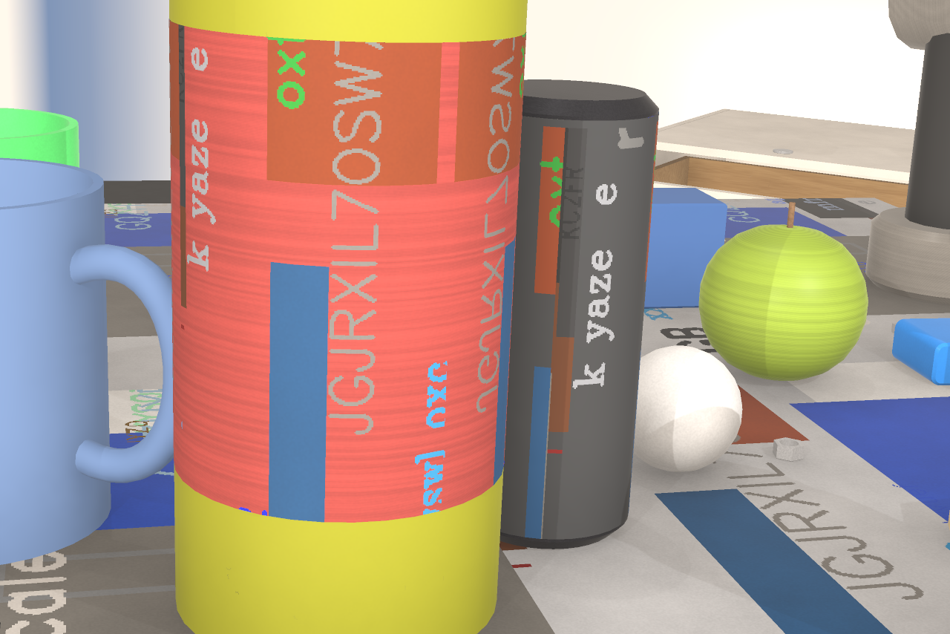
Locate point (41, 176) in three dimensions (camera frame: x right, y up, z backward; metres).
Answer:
(-0.134, 0.043, -0.473)

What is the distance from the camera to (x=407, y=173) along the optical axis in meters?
0.351

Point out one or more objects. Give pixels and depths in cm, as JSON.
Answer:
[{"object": "nut", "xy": [788, 449], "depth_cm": 53.7}, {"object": "ball", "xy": [685, 409], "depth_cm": 50.0}]

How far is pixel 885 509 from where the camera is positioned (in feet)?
1.637

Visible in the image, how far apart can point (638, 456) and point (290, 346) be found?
0.192 metres

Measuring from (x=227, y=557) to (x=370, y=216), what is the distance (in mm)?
96

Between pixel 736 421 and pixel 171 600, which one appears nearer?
pixel 171 600

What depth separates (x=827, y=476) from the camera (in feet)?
1.722

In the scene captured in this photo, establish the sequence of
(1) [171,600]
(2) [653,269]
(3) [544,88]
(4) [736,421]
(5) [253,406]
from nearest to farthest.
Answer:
(5) [253,406] < (1) [171,600] < (3) [544,88] < (4) [736,421] < (2) [653,269]

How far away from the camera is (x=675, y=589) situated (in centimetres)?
43.5

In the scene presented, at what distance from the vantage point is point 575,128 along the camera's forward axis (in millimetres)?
419

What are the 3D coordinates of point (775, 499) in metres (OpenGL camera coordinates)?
(0.098, -0.060, -0.503)

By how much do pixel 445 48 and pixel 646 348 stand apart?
0.335 metres

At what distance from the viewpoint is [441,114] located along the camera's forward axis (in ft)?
1.152

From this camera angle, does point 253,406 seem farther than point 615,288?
No

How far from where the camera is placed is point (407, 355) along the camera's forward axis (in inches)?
14.30

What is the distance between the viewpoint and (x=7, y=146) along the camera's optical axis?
1.701ft

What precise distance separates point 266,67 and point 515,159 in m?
0.070
